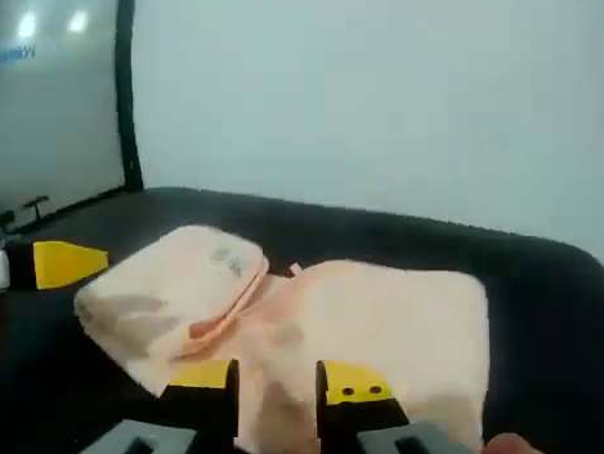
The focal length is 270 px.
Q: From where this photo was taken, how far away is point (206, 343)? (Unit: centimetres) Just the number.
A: 18.7
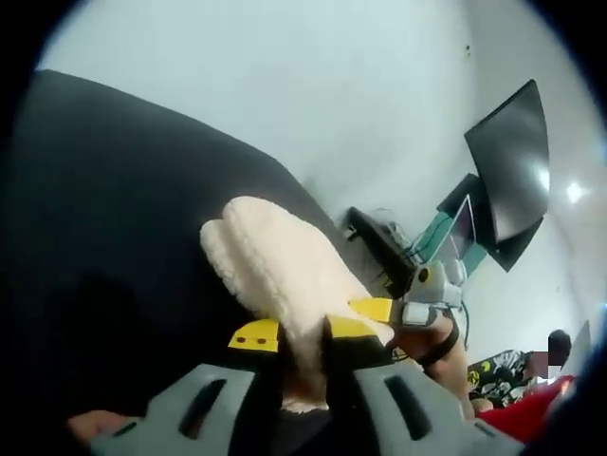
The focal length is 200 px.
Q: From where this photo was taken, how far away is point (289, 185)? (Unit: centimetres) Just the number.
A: 58.7
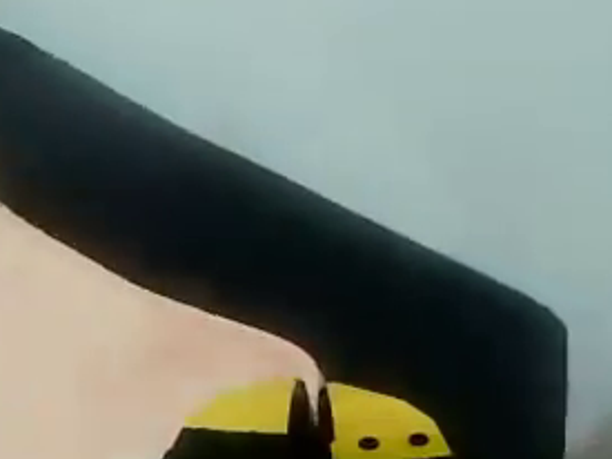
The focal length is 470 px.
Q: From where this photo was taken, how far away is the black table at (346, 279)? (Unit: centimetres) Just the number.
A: 46.5
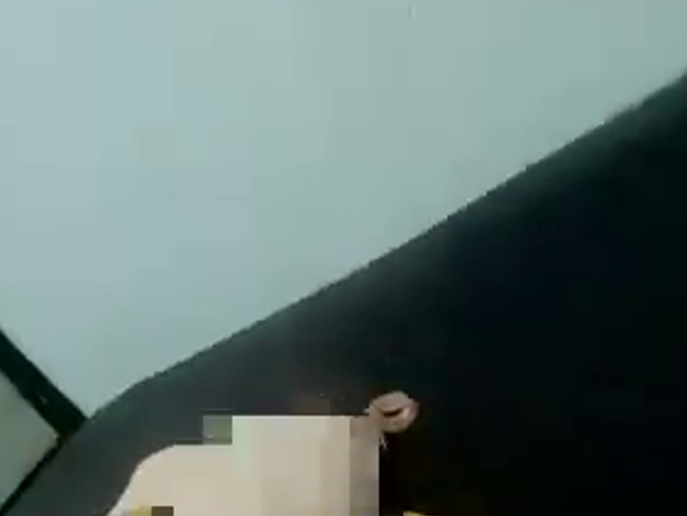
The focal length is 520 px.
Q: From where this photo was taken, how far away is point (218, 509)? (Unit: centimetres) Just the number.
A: 9.9
